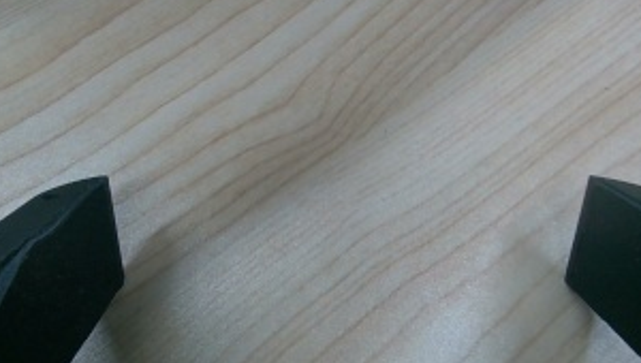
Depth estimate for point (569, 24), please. 13.1 cm
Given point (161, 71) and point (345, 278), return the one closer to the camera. point (345, 278)
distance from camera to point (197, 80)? 11.9 cm
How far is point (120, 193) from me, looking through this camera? 10.4 cm
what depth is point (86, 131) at 11.1 cm
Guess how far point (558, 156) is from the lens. 11.2 cm
